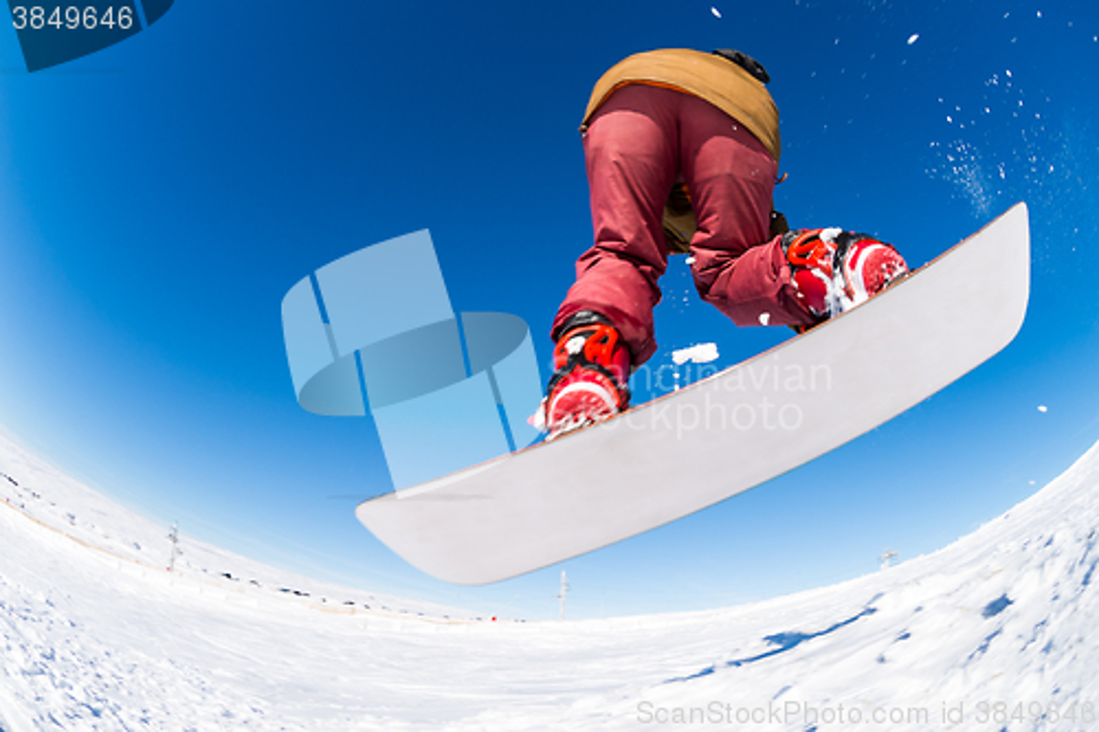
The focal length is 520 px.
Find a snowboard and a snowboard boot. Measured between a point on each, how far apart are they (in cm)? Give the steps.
Snowboard: pixel (719, 427), depth: about 101.5 cm
Snowboard boot: pixel (585, 376), depth: about 102.9 cm
Offset in the image plane: about 27.9 cm
Depth offset = 102.9 - 101.5 = 1.4 cm
Straight-line distance = sqrt(offset in the image plane^2 + depth offset^2) = sqrt(27.9^2 + 1.4^2) = 27.9 cm
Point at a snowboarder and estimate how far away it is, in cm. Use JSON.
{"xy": [697, 207], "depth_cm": 136.1}
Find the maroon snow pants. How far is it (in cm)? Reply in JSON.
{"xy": [636, 216], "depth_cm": 127.0}
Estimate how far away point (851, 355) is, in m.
1.029
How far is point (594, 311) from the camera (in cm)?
111.9
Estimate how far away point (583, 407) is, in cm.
100.9
